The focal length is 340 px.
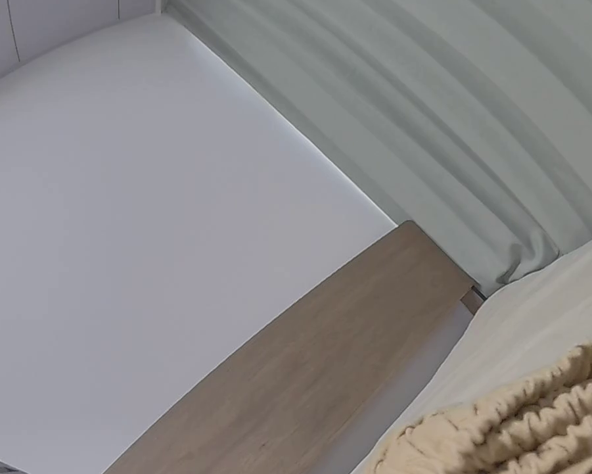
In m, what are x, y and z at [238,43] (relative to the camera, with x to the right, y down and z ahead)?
(-0.327, -0.940, 1.697)

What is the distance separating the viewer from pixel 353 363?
102.1 cm

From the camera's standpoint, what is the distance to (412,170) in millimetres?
1266

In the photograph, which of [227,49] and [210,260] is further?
[227,49]

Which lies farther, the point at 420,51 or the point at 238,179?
the point at 238,179

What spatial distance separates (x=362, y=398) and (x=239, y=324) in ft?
1.514

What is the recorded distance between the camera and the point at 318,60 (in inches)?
54.55

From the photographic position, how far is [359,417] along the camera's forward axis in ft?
3.036

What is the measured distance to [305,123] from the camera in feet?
5.168

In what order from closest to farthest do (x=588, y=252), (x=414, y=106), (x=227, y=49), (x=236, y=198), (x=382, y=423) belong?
(x=588, y=252) → (x=382, y=423) → (x=414, y=106) → (x=236, y=198) → (x=227, y=49)

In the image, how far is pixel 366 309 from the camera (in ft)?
3.730

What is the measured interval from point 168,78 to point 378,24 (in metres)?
1.099

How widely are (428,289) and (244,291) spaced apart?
0.666 metres

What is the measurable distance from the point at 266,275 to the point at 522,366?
2.953ft

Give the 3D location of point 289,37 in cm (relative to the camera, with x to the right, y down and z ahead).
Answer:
(-7.5, -83.7, 144.6)

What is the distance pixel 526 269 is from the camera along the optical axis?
1022mm

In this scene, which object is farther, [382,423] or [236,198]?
[236,198]

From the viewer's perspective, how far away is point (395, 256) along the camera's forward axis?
128.0 centimetres

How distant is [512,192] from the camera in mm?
993

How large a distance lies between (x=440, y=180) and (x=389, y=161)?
0.222 metres

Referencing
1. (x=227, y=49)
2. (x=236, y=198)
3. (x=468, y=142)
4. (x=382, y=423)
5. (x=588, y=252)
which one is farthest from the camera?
(x=227, y=49)

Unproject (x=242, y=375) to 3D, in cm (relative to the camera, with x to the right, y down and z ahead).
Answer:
(-17.3, 38.7, 97.8)

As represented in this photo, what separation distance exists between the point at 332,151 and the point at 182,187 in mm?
618
